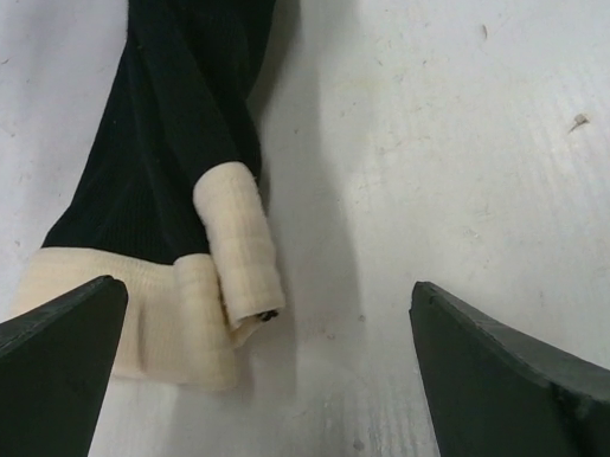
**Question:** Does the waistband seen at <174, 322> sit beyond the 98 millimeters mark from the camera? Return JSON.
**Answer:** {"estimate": true}

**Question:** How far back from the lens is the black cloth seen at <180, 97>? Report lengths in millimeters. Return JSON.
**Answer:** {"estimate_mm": 151}

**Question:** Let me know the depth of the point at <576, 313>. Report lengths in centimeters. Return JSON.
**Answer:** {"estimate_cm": 13.9}

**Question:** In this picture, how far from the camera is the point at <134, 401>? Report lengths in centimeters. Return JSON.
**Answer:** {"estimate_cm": 17.4}

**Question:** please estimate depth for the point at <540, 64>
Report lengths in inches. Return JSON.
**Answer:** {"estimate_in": 6.8}

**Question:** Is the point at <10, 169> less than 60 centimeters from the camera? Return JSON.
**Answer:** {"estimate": true}

